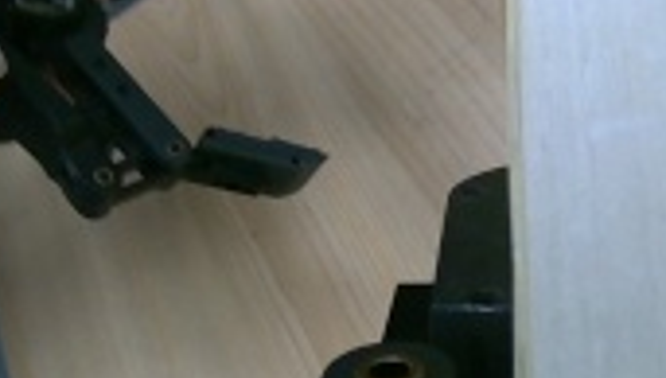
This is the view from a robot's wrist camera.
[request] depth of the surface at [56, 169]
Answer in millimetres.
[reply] about 261 mm
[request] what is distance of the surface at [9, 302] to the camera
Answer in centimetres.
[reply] about 40.0 cm
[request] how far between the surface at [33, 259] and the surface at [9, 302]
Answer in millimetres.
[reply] about 20 mm
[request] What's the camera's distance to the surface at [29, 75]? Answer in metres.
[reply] about 0.258 m
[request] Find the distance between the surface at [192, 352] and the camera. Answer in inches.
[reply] about 13.6 in
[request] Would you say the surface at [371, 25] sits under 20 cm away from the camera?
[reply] no
